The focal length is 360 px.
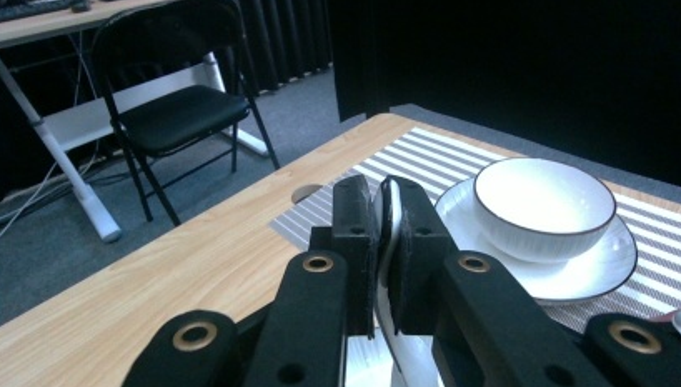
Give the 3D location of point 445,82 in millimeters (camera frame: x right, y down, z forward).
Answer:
(440, -463, 1514)

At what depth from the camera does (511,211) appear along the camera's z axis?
1.198 ft

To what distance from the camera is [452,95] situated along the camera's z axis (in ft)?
5.004

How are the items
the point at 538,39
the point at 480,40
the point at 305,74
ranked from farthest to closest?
the point at 305,74 → the point at 480,40 → the point at 538,39

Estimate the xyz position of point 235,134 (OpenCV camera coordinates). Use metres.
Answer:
(-0.423, -0.239, 1.466)

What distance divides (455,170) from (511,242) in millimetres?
195

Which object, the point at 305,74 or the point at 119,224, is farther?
the point at 305,74

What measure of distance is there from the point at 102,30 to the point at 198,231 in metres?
0.661

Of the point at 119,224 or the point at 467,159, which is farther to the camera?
the point at 119,224

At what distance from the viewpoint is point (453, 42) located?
4.496 ft

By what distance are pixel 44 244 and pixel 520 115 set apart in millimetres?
1897

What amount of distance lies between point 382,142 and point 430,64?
1071mm

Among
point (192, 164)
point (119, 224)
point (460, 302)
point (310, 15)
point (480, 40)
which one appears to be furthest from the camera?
point (310, 15)

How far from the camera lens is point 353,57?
1.434 meters

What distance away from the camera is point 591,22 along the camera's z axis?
3.381 feet

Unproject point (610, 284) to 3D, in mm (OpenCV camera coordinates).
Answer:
(222, 75, 293)

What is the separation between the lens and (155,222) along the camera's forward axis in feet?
4.741

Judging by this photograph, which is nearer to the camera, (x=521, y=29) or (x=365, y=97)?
(x=521, y=29)

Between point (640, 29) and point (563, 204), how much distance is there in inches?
37.74

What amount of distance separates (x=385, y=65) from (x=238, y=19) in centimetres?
62.2

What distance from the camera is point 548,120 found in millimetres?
1257

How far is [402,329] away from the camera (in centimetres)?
8.4

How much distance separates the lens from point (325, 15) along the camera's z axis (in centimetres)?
240.4
